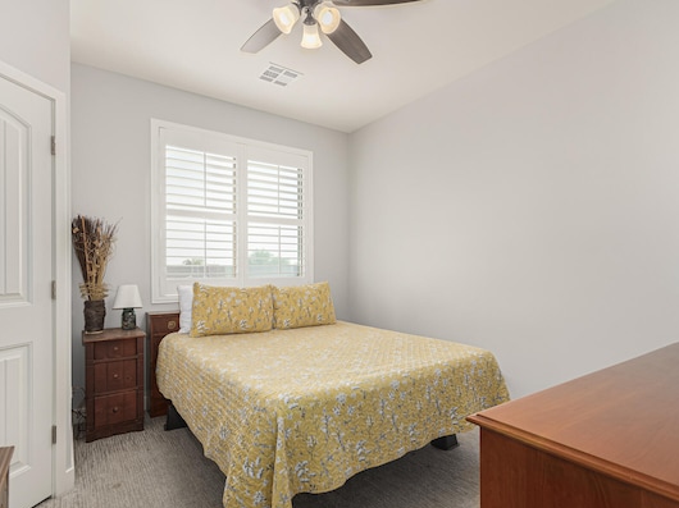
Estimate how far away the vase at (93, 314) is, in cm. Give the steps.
Endpoints: (94, 300), (94, 332)
Real span ≈ 24.4 cm
Span in pixels = 332 − 300 = 32 px
Focal length ≈ 380 px
Depth = focal length × real span / span in pixels = 380 × 24.4 / 32 = 289.8 cm
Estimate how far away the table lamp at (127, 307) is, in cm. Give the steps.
Endpoints: (127, 284), (127, 330)
Real span ≈ 35.8 cm
Span in pixels = 330 − 284 = 46 px
Depth = focal length × real span / span in pixels = 380 × 35.8 / 46 = 295.7 cm
